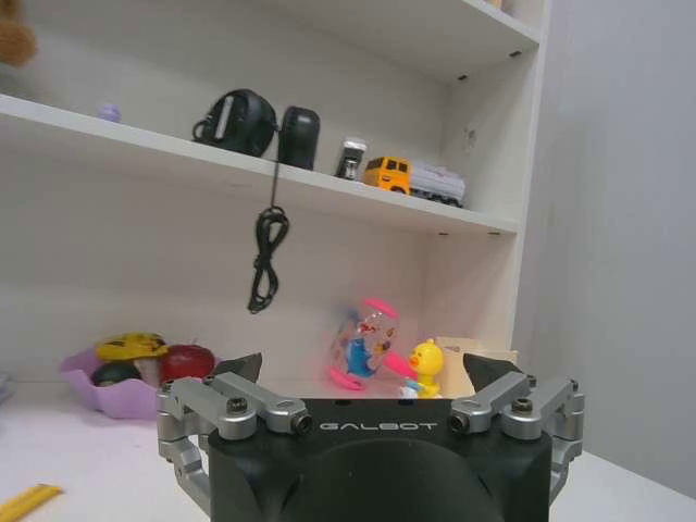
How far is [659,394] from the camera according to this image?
34.56 inches

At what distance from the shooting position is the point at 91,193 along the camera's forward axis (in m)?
0.642

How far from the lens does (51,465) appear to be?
0.406 meters

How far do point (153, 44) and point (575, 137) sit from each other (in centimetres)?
100.1

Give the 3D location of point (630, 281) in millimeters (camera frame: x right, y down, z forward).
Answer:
(647, 38, 947)

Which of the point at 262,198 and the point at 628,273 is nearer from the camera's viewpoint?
the point at 262,198

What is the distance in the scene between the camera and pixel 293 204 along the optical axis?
30.40 inches

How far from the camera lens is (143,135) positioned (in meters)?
0.457

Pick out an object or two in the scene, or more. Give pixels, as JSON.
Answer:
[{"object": "fruit bowl", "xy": [136, 375]}]

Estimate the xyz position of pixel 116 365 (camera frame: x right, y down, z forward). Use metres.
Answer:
(-0.296, 0.134, 0.556)

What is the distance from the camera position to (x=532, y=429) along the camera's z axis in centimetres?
12.1

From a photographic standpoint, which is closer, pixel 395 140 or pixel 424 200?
pixel 424 200

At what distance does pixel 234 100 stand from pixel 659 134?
930 millimetres

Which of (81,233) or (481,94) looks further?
(481,94)

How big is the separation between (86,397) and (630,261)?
1.073m

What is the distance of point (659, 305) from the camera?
89.4cm

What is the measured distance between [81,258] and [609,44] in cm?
126.5

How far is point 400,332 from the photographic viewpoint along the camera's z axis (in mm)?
936
